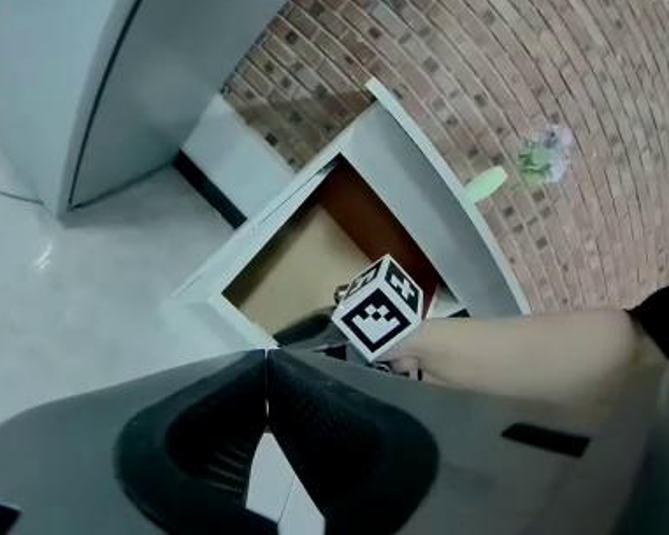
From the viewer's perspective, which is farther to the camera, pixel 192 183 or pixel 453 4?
pixel 192 183

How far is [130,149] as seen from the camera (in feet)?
1.791

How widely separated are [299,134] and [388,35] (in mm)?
433

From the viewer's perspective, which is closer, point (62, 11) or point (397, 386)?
point (397, 386)

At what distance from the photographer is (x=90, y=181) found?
0.480m

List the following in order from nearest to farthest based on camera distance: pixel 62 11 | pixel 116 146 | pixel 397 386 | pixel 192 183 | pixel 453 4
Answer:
pixel 397 386, pixel 62 11, pixel 116 146, pixel 453 4, pixel 192 183

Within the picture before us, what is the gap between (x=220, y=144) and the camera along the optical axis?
33.43 inches

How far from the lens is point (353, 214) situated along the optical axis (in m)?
0.487

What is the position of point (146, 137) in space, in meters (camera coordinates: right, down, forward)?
(-0.524, -0.366, 0.571)

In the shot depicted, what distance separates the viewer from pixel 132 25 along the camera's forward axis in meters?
0.229

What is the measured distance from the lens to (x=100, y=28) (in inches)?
7.36

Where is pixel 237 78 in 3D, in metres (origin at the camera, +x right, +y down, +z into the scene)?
(-0.308, -0.661, 0.736)

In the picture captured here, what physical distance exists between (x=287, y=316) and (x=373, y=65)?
2.535 feet

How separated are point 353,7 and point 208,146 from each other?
0.700 metres

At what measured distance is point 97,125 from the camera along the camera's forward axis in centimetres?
35.0

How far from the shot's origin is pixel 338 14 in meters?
0.603

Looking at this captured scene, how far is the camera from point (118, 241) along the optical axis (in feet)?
2.051

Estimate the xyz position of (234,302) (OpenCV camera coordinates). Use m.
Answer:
(-0.141, 0.054, 0.365)

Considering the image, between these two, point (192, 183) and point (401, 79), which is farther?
point (192, 183)

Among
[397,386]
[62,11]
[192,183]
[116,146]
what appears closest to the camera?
[397,386]

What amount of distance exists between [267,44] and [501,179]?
81.8cm

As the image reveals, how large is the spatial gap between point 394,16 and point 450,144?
1.428 feet

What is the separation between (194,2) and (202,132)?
1.921 feet
